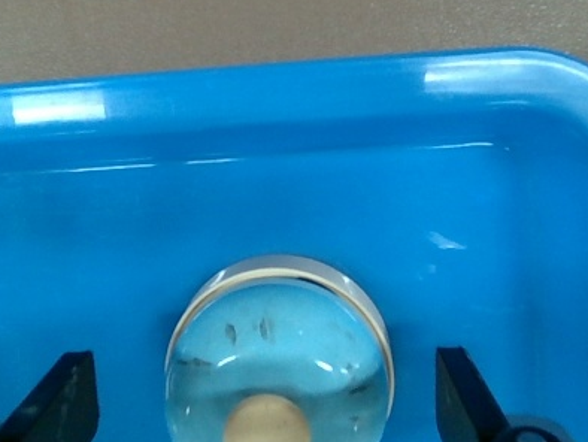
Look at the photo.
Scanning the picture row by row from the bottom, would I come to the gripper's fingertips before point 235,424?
no
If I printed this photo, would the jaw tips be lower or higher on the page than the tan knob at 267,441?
higher
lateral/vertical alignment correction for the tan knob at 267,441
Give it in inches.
0.1 right; 0.1 down
